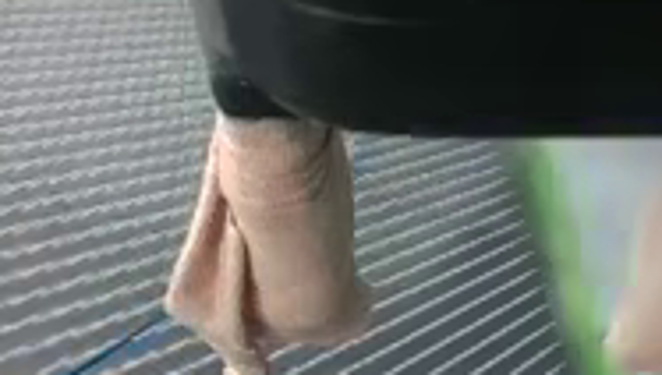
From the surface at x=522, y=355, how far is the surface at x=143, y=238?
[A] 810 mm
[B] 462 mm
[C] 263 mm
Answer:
C
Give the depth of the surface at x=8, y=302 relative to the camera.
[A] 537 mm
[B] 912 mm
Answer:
A
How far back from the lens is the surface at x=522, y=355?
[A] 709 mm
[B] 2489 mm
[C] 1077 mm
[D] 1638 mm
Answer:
A
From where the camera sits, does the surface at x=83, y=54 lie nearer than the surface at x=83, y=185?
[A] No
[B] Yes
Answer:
A
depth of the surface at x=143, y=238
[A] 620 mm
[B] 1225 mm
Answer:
A
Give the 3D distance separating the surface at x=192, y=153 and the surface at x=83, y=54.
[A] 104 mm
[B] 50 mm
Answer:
A
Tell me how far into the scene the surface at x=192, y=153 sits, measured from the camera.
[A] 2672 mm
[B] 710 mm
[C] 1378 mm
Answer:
B
